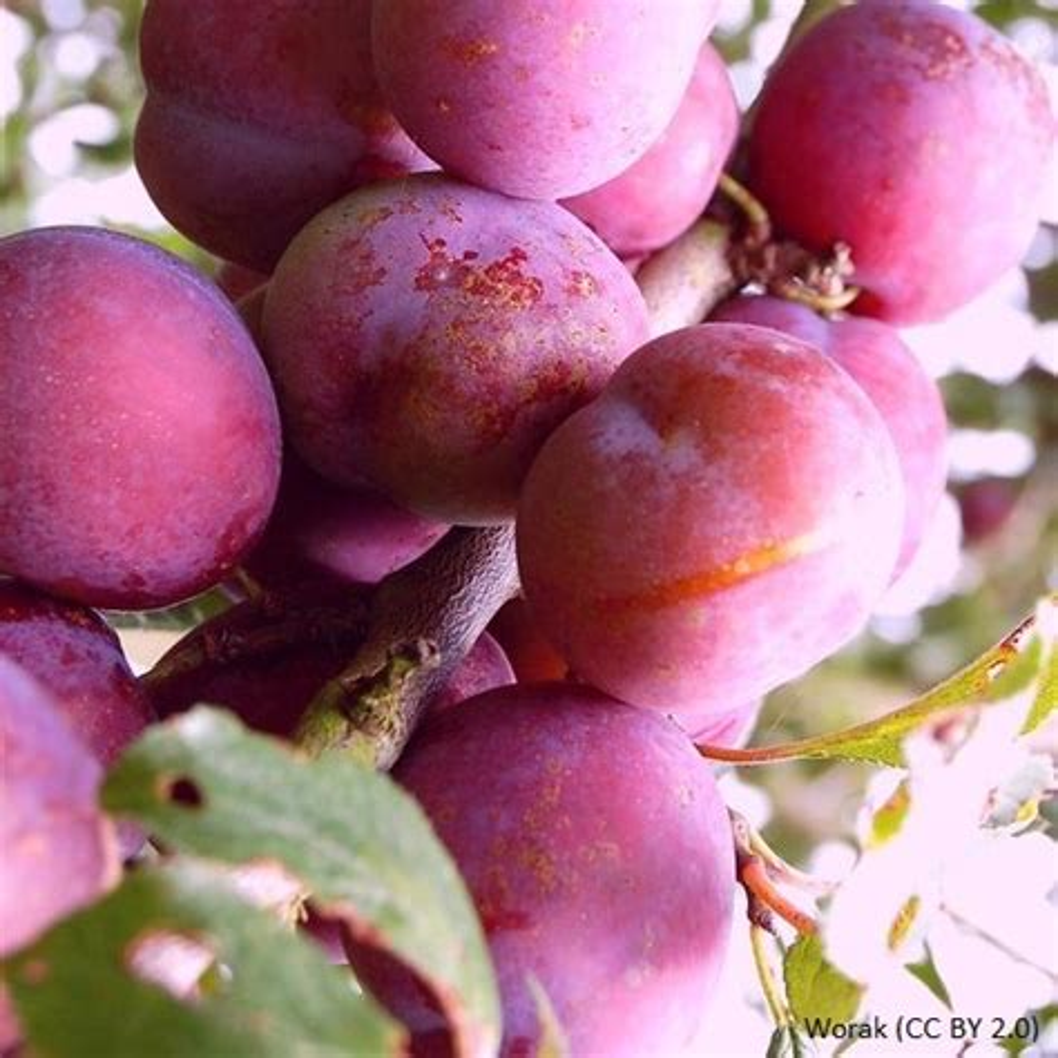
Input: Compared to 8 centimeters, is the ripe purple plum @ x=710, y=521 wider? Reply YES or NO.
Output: NO
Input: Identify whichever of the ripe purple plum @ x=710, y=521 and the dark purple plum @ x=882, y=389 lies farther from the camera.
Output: The more distant is the dark purple plum.
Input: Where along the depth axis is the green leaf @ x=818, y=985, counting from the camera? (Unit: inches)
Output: 12 inches or so.
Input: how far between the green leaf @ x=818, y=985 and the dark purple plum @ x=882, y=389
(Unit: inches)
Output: Straight line: 4 inches.
